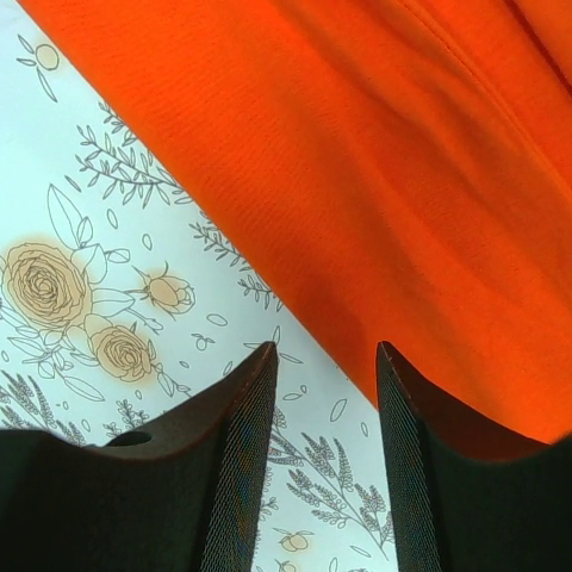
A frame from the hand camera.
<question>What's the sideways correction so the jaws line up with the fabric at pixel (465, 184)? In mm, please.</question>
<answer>right: 44</answer>
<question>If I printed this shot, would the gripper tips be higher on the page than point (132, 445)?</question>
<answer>yes</answer>
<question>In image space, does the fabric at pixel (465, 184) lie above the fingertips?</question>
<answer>yes</answer>
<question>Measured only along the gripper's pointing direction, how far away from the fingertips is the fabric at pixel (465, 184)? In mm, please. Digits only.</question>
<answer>38</answer>
